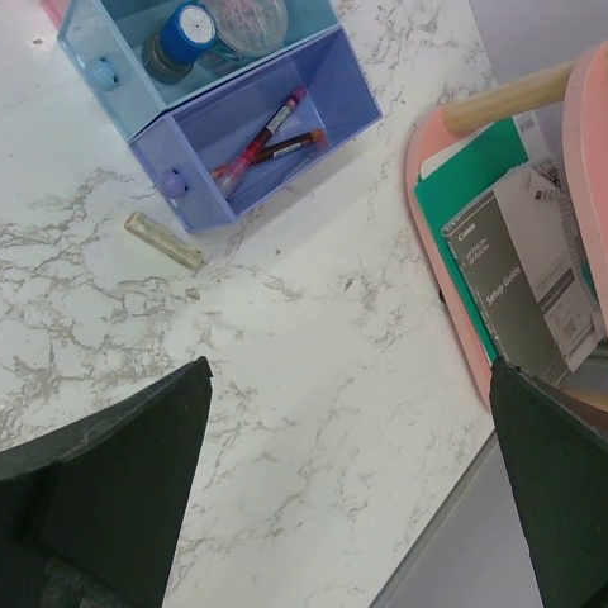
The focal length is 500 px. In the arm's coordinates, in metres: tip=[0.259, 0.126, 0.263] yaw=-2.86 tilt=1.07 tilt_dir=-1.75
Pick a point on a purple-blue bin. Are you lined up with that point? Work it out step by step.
Purple-blue bin: pixel (200, 136)
Spot straight below the gripper: (123, 345)
Offset right in the picture: about 0.051 m
Offset up in the picture: about 0.157 m
Picture right, in the arm's axes = (cos(yaw), sin(yaw)) = (cos(-2.86), sin(-2.86)) = (-0.961, -0.278)
Picture up, in the arm's axes = (-sin(yaw), cos(yaw)) = (0.278, -0.961)
Move = offset right * picture right + offset up * picture up = 0.051 * (-0.961, -0.278) + 0.157 * (0.278, -0.961) = (-0.005, -0.165) m
Target = tip + move = (0.259, 0.126) + (-0.005, -0.165) = (0.254, -0.039) m
Distance to move = sqrt((-0.005)^2 + (-0.165)^2) = 0.165 m
Lined up (within 0.02 m)? 0.165 >= 0.02, so no
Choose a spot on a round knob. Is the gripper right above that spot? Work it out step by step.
Round knob: pixel (99, 75)
Spot straight below the gripper: (123, 345)
Offset right in the picture: about -0.027 m
Offset up in the picture: about 0.165 m
Picture right, in the arm's axes = (cos(yaw), sin(yaw)) = (cos(-2.86), sin(-2.86)) = (-0.961, -0.278)
Picture up, in the arm's axes = (-sin(yaw), cos(yaw)) = (0.278, -0.961)
Move = offset right * picture right + offset up * picture up = -0.027 * (-0.961, -0.278) + 0.165 * (0.278, -0.961) = (0.072, -0.151) m
Target = tip + move = (0.259, 0.126) + (0.072, -0.151) = (0.331, -0.025) m
Distance to move = sqrt(0.072^2 + (-0.151)^2) = 0.167 m
Lined up (within 0.02 m)? 0.167 >= 0.02, so no
